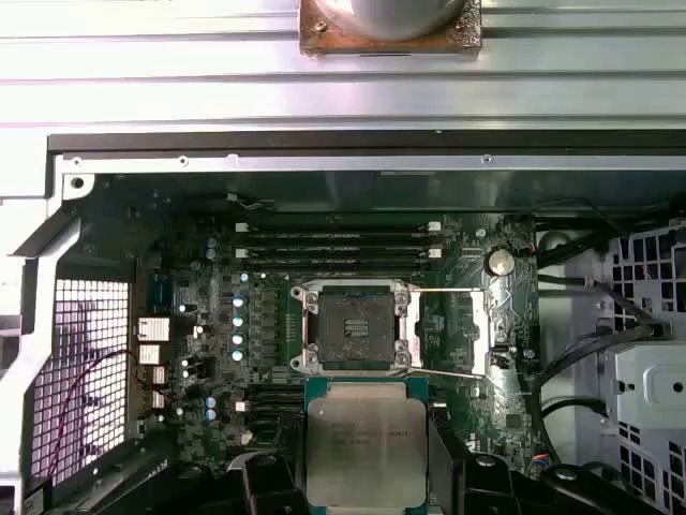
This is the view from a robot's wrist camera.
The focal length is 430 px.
- depth to the spot at pixel (137, 225): 26.6 centimeters.
- Distance (the spot at pixel (92, 489), the spot at pixel (306, 209)): 23.1 centimeters.
- distant one of the cpu at pixel (366, 444), the spot at pixel (336, 334): The spot at pixel (336, 334).
- the cpu at pixel (366, 444) / the spot at pixel (183, 378) distance: 22.4 centimeters.
- depth to the spot at pixel (517, 63): 36.8 centimeters.
- camera depth of the spot at pixel (183, 378): 33.2 centimeters.
